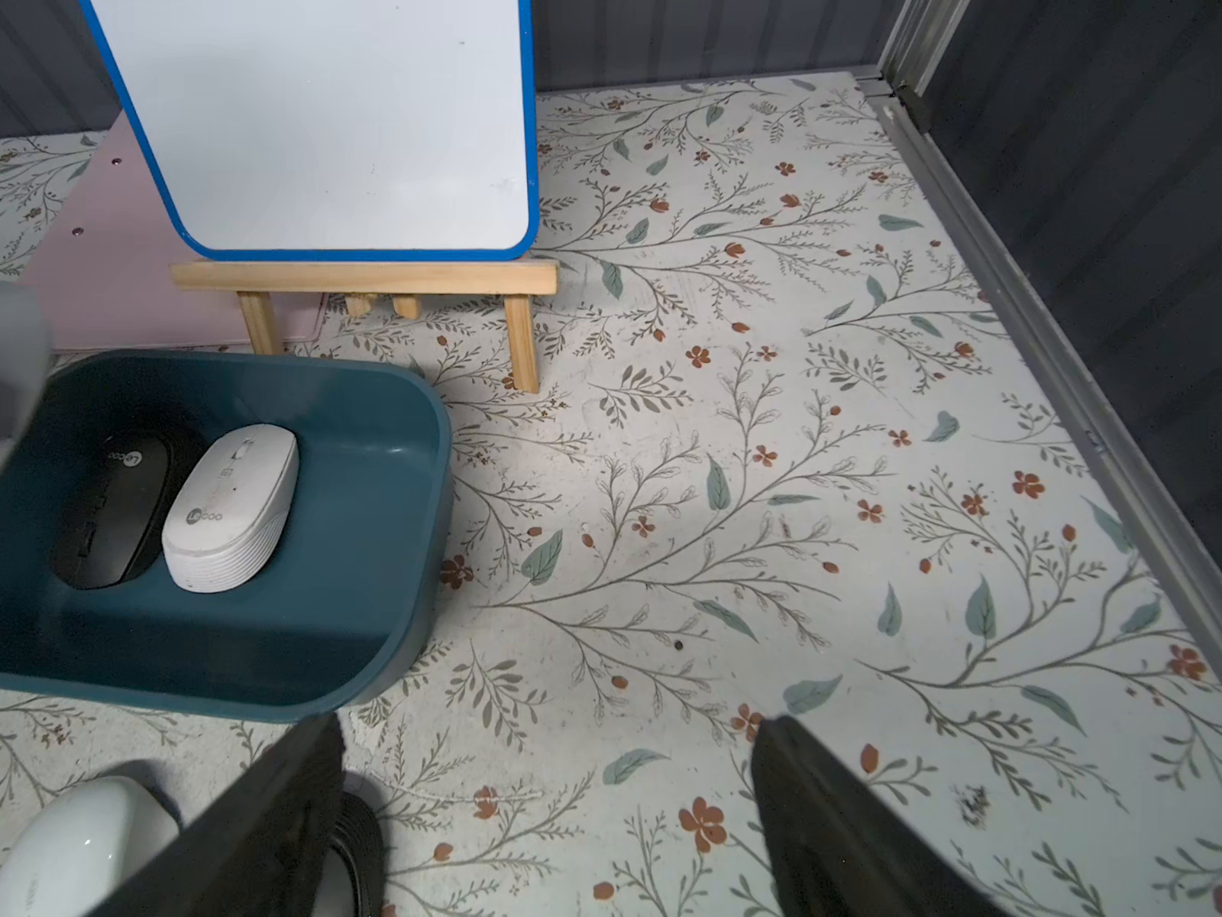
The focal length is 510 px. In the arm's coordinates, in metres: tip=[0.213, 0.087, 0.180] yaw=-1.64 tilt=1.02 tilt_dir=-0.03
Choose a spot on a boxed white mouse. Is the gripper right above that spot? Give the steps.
Boxed white mouse: pixel (234, 509)
Spot straight below the gripper: (577, 770)
Offset right in the image: about -0.183 m
Offset up in the image: about 0.114 m
Image right, in the arm's axes = (cos(yaw), sin(yaw)) = (cos(-1.64), sin(-1.64)) = (-0.069, -0.998)
Image up, in the arm's axes = (-sin(yaw), cos(yaw)) = (0.998, -0.069)
Move = offset right * image right + offset up * image up = -0.183 * (-0.069, -0.998) + 0.114 * (0.998, -0.069) = (0.126, 0.175) m
Target = tip + move = (0.213, 0.087) + (0.126, 0.175) = (0.339, 0.262) m
Length of the move = sqrt(0.126^2 + 0.175^2) = 0.216 m
Lined up (within 0.02 m)? 0.216 >= 0.02, so no
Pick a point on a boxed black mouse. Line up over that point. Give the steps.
Boxed black mouse: pixel (110, 516)
Spot straight below the gripper: (577, 770)
Offset right in the image: about -0.254 m
Offset up in the image: about 0.112 m
Image right, in the arm's axes = (cos(yaw), sin(yaw)) = (cos(-1.64), sin(-1.64)) = (-0.069, -0.998)
Image up, in the arm's axes = (-sin(yaw), cos(yaw)) = (0.998, -0.069)
Move = offset right * image right + offset up * image up = -0.254 * (-0.069, -0.998) + 0.112 * (0.998, -0.069) = (0.129, 0.246) m
Target = tip + move = (0.213, 0.087) + (0.129, 0.246) = (0.342, 0.333) m
Length of the move = sqrt(0.129^2 + 0.246^2) = 0.278 m
Lined up to begin with (within 0.02 m)? 0.278 >= 0.02, so no
